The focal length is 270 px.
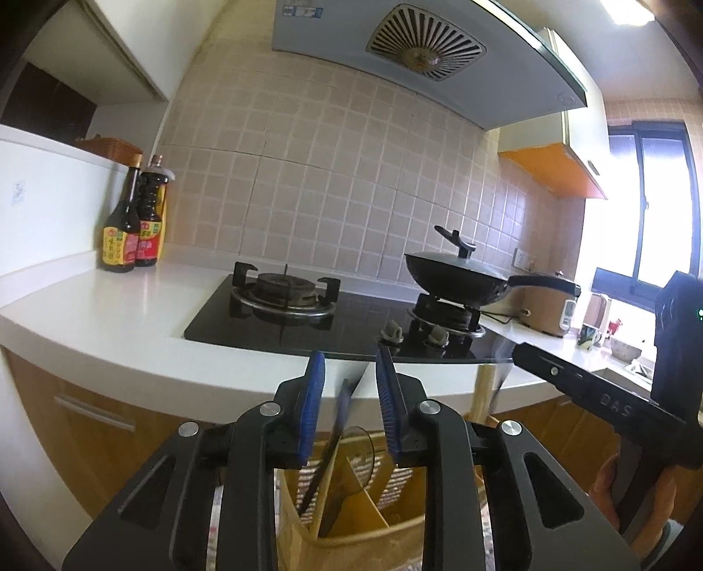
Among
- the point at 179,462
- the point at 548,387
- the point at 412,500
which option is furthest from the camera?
the point at 548,387

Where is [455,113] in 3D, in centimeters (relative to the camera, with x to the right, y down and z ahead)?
(40.9, -69.6, 83.8)

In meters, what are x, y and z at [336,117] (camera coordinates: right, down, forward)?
(-0.049, -0.560, 0.739)

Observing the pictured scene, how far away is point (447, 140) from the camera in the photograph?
85.9 cm

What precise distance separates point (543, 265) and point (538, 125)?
0.734m

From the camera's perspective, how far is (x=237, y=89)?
2.040 feet

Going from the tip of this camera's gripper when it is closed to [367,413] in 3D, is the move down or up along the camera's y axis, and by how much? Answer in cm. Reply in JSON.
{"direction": "down", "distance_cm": 10.1}

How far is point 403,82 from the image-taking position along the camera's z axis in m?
0.741

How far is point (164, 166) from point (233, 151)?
232 mm

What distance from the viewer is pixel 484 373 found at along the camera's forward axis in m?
0.208

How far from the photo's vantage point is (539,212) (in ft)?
3.527

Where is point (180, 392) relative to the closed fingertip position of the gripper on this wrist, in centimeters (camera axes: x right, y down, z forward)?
(-16.8, 6.5, 8.3)

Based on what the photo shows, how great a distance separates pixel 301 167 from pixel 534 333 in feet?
3.324

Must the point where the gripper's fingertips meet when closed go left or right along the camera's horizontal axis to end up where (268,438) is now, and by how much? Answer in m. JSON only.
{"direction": "left", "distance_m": 0.024}

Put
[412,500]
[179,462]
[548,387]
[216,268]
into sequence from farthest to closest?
[216,268]
[548,387]
[412,500]
[179,462]

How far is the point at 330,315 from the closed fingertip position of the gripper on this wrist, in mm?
399

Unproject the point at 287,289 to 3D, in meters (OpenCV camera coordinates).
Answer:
(-0.126, -0.003, 0.521)

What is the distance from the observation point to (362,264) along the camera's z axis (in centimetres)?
88.3

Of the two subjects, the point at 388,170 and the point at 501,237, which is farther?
the point at 501,237

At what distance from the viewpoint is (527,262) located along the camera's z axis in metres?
1.104

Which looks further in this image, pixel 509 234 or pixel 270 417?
pixel 509 234

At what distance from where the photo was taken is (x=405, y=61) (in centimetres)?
58.0

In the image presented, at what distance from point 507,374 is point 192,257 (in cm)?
85.6

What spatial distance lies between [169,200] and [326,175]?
1.648 feet

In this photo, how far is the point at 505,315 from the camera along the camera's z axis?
109.9cm

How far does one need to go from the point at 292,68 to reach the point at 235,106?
9.08 inches

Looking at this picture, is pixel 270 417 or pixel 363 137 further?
pixel 363 137
